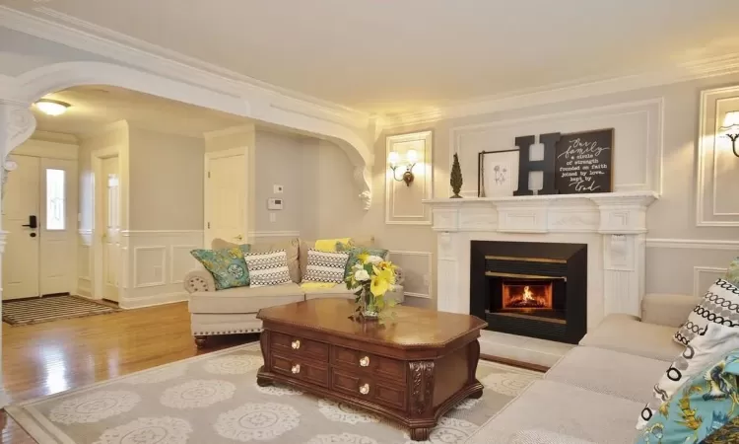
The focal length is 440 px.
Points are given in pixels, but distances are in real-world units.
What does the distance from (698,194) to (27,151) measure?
7864 millimetres

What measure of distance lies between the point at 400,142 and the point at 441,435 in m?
3.46

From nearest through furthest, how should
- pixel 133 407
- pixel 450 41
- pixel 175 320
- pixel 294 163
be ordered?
1. pixel 133 407
2. pixel 450 41
3. pixel 175 320
4. pixel 294 163

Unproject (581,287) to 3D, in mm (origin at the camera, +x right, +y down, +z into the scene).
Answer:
(1838, 567, 3814)

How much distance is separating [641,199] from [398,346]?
8.05ft

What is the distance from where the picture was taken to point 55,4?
2.53 meters

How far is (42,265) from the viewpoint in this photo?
6332 mm

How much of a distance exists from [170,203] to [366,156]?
2830 mm

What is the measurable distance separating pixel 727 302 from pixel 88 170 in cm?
725

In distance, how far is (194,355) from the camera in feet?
11.6

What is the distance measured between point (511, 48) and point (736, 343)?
2403mm

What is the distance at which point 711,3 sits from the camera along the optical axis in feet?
8.18

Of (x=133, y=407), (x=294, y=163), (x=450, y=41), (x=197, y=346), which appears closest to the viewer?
(x=133, y=407)

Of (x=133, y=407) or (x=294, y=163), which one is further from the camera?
(x=294, y=163)

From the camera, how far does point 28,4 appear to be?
2514 mm

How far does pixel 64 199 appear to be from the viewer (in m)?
6.58

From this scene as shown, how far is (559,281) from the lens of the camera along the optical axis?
158 inches

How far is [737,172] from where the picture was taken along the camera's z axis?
3.26 meters

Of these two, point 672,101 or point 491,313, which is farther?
point 491,313

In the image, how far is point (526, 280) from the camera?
165 inches

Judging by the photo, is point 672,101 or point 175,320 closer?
point 672,101

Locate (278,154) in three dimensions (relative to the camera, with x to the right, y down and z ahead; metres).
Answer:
(-1.18, -0.88, 5.72)

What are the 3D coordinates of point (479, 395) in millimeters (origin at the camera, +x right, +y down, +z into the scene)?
(664, 1045, 2662)
